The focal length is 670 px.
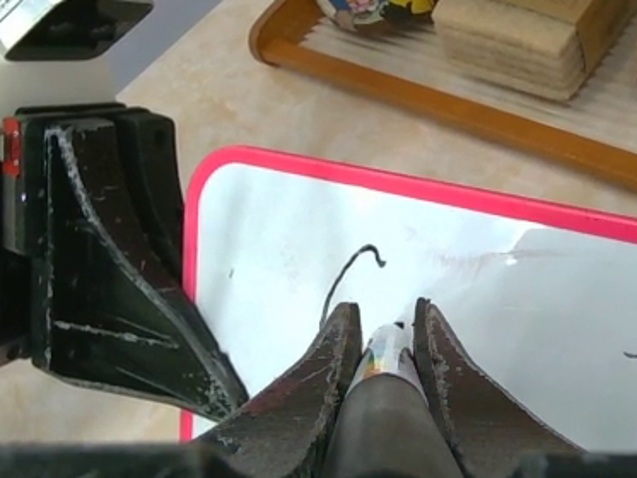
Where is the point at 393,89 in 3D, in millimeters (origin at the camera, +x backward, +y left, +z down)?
(-481, -55, -108)

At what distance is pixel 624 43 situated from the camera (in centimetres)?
42.1

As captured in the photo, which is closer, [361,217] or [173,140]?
[361,217]

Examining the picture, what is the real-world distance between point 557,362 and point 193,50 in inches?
21.53

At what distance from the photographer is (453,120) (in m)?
0.445

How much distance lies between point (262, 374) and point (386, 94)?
0.953ft

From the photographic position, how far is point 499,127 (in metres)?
0.422

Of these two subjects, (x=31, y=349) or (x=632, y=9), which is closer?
(x=31, y=349)

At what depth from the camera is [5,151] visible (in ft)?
0.809

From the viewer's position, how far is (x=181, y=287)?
26.5cm

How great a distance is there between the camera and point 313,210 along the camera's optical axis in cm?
22.4

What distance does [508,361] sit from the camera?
186mm

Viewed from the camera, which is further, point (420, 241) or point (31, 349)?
point (31, 349)

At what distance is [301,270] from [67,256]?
92mm

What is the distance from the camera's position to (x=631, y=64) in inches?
16.25

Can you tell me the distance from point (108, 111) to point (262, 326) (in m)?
0.109

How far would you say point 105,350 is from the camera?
27.5 centimetres

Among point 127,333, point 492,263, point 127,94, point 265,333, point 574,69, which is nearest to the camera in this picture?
point 492,263

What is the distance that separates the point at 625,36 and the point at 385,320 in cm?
32.4

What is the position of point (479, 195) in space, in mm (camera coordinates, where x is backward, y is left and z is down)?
(-186, -46, -12)

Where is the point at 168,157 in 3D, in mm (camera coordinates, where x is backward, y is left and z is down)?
(-282, 60, -33)

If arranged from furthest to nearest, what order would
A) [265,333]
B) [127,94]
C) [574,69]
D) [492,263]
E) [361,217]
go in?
1. [127,94]
2. [574,69]
3. [265,333]
4. [361,217]
5. [492,263]
